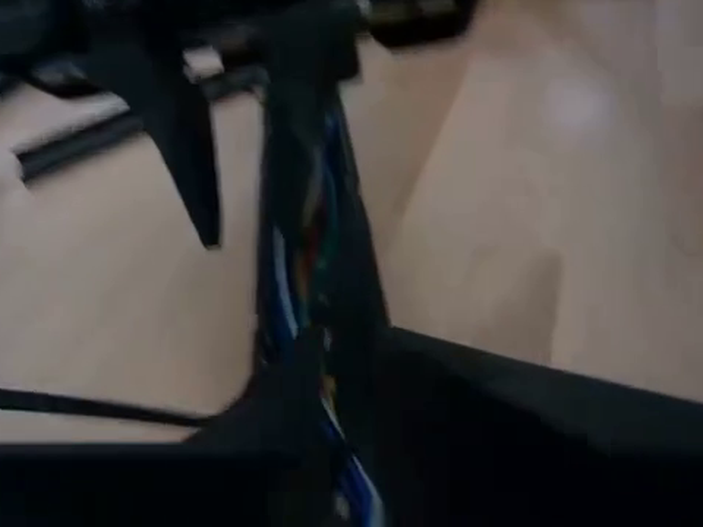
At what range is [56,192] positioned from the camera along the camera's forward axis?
337mm

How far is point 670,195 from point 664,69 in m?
0.144

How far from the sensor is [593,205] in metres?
0.263

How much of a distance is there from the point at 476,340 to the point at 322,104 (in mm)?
120

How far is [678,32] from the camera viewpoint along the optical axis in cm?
38.8

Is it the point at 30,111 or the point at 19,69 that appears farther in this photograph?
the point at 30,111

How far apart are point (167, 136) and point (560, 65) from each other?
0.324 m

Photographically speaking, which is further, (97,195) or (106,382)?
(97,195)

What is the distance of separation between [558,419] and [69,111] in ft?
1.668

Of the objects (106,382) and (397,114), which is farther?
(397,114)

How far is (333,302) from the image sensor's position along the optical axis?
148mm

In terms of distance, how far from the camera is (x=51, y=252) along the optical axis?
287 mm

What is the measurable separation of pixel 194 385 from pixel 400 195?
0.160 metres

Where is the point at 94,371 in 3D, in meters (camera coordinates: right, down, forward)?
(-0.126, 0.053, 0.220)

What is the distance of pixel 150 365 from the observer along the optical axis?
0.721 feet

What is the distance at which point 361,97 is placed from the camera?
0.378m

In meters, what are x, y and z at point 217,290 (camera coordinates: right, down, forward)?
(-0.072, 0.015, 0.249)

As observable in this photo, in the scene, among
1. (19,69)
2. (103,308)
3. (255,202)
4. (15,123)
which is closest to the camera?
(19,69)

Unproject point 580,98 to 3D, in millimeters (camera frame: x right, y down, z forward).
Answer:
(156, -113, 339)

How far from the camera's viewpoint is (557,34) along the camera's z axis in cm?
41.3

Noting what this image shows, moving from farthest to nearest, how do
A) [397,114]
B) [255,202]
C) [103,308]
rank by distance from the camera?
[397,114] > [255,202] > [103,308]

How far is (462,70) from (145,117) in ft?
0.958

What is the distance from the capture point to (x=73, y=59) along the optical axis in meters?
0.168
